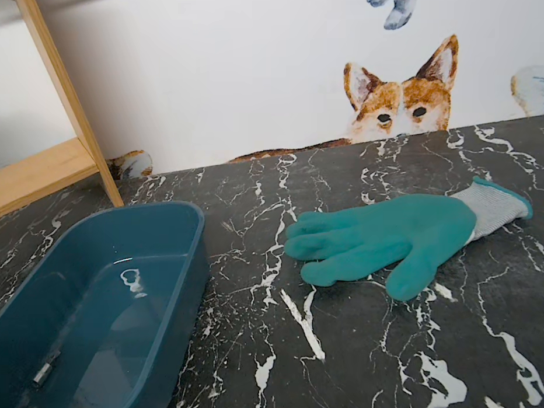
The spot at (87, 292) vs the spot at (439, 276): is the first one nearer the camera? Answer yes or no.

No

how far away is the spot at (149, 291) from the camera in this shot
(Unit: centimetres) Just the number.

40.4

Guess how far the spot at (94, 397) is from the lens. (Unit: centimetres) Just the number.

31.2

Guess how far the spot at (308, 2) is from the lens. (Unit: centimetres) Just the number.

52.8

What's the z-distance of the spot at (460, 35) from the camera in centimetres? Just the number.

53.7

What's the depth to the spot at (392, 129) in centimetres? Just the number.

60.5

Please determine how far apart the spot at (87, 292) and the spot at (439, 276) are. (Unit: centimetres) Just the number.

35.5

